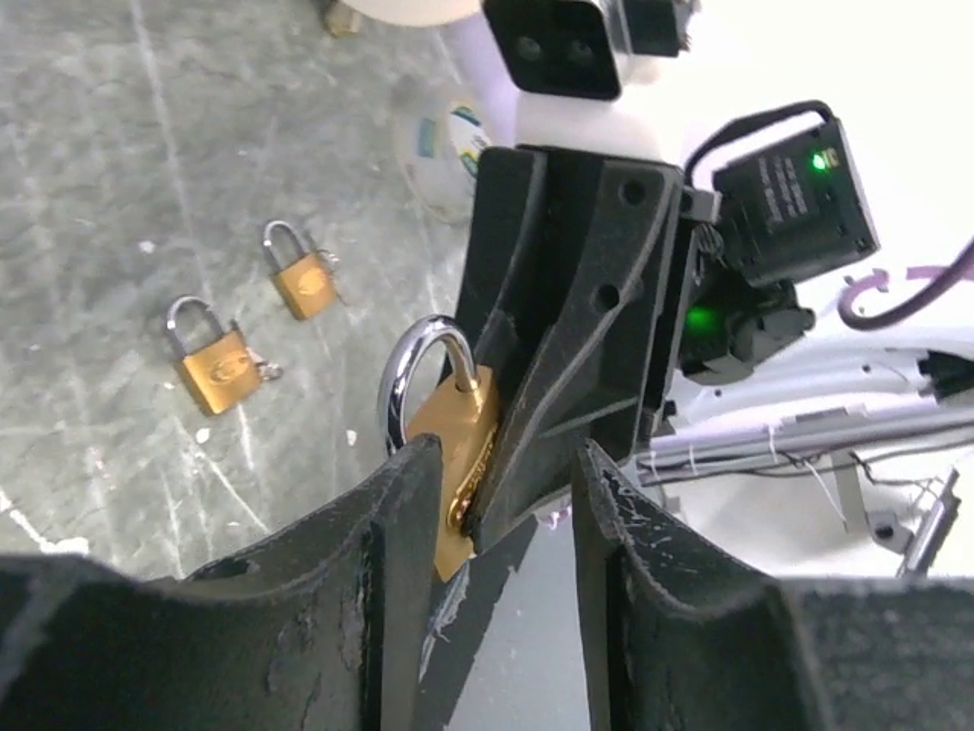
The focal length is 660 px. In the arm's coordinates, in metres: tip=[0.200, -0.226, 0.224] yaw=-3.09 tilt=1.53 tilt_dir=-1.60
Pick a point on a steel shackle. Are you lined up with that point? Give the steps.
Steel shackle: at (434, 331)
Where the gripper would land if it went straight down: (3, 572)
Gap right in the image ≈ -0.016 m, ignoring height (the point only appears right of the landing spot because of the viewpoint)
Gap up in the image ≈ 0.027 m
Image right, in the arm's axes = (cos(yaw), sin(yaw)) = (cos(-3.09), sin(-3.09)) = (-0.999, -0.052)
Image up, in the arm's axes = (-sin(yaw), cos(yaw)) = (0.052, -0.999)
Move = gap right × image right + gap up × image up = -0.016 × (-0.999, -0.052) + 0.027 × (0.052, -0.999) = (0.017, -0.026) m
New position = tip + move = (0.200, -0.226) + (0.017, -0.026) = (0.217, -0.252) m
Distance to move = √(0.017² + (-0.026)²) = 0.031 m
Lined up (within 0.02 m)? 0.031 ≥ 0.02, so no
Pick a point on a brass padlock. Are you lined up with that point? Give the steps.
Brass padlock: at (457, 414)
Where the gripper would land if it went straight down: (3, 572)
Gap right in the image ≈ 0.010 m
Gap up in the image ≈ 0.020 m
Image right, in the arm's axes = (cos(yaw), sin(yaw)) = (cos(-3.09), sin(-3.09)) = (-0.999, -0.052)
Image up, in the arm's axes = (-sin(yaw), cos(yaw)) = (0.052, -0.999)
Move = gap right × image right + gap up × image up = 0.010 × (-0.999, -0.052) + 0.020 × (0.052, -0.999) = (-0.009, -0.021) m
New position = tip + move = (0.200, -0.226) + (-0.009, -0.021) = (0.191, -0.247) m
Distance to move = √((-0.009)² + (-0.021)²) = 0.023 m
Lined up (within 0.02 m)? 0.023 ≥ 0.02, so no
